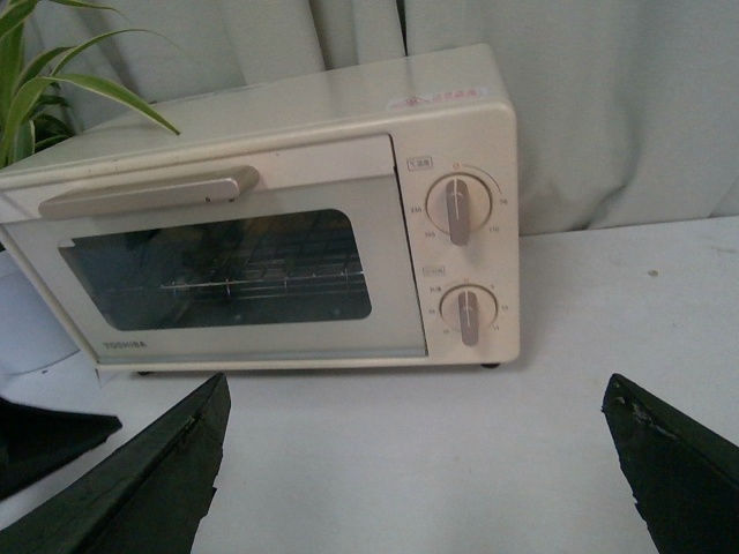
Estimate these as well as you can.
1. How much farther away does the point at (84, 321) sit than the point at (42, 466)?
around 138 mm
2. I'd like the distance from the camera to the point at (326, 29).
around 408 mm
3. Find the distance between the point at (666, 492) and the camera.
around 80 mm
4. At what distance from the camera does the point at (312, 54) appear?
around 408 mm
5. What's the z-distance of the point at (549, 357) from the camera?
around 353 mm
